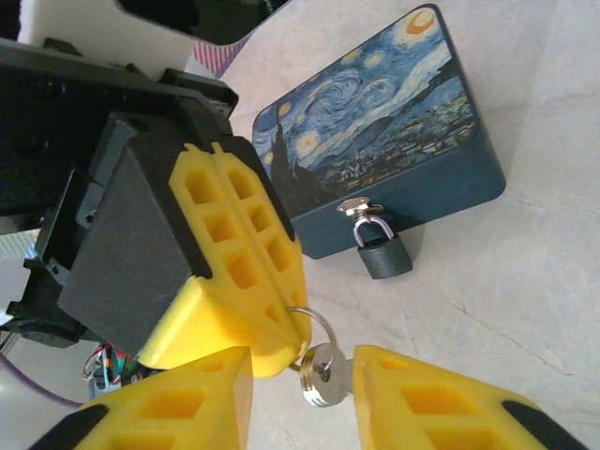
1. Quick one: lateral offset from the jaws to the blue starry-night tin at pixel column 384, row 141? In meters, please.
Should be 0.054 m right.
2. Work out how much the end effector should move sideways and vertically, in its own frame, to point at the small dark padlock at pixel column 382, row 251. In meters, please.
It's 0.059 m right and 0.058 m down in the gripper's frame.
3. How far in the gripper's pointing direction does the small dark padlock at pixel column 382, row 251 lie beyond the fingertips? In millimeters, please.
About 157 mm along the axis.
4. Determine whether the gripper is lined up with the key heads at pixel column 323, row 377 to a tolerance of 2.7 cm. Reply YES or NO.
YES.
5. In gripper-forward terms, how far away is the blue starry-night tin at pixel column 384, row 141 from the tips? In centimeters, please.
16.3 cm from the fingertips.
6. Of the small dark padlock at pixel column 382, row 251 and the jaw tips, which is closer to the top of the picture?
The small dark padlock at pixel column 382, row 251 is nearer the top of the picture than the jaw tips.
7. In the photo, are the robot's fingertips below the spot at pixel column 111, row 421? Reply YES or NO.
NO.
